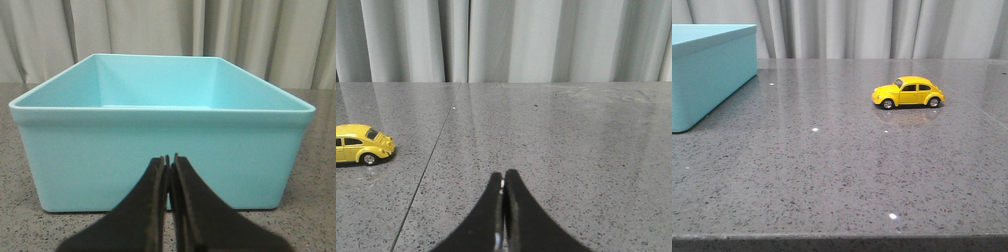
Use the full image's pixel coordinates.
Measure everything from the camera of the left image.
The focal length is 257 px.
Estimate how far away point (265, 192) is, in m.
0.233
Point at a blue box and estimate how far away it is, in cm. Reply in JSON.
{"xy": [163, 152], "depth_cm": 20.9}
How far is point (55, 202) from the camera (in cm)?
22.3
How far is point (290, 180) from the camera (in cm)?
29.3
